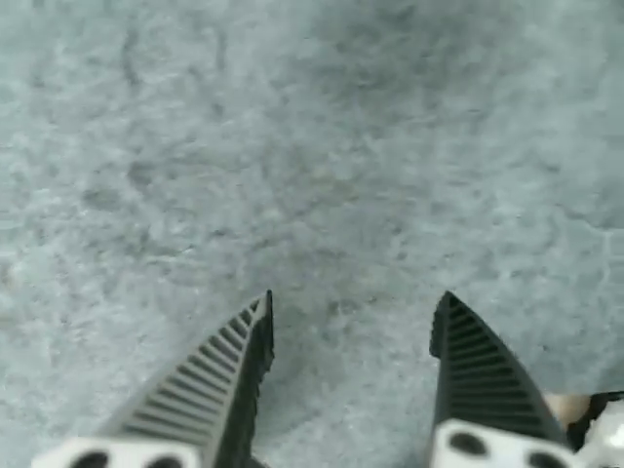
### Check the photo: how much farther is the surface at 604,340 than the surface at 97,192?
Something like 49 millimeters.

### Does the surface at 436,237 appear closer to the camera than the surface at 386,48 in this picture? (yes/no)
No

